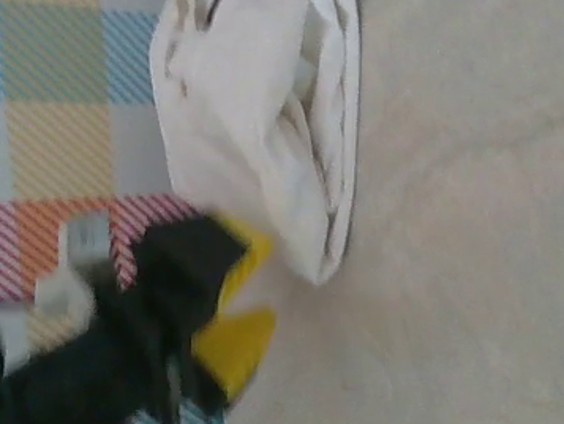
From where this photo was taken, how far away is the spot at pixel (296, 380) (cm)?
43.8 cm
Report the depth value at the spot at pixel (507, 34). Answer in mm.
244 mm
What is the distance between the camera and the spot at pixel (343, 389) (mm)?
379 mm
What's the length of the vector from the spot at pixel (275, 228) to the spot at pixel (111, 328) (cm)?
10.3 cm
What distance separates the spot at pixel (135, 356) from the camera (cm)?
30.6 cm
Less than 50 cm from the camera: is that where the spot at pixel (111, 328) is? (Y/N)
Y
